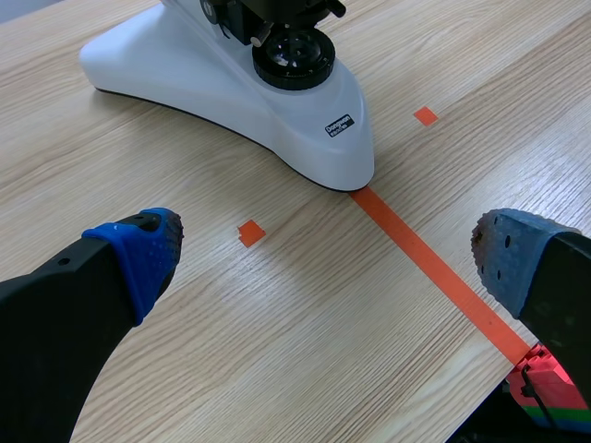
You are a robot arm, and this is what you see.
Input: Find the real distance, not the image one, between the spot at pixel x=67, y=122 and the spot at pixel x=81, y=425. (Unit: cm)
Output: 28
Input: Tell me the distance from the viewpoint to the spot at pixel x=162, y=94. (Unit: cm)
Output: 33
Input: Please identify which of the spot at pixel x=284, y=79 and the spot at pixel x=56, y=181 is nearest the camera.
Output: spot at pixel x=284, y=79
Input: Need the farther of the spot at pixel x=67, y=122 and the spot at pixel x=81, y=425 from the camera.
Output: spot at pixel x=67, y=122
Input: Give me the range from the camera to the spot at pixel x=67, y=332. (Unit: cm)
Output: 7
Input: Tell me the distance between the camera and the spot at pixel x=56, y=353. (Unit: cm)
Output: 7
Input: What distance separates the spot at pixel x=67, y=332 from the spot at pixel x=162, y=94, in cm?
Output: 31
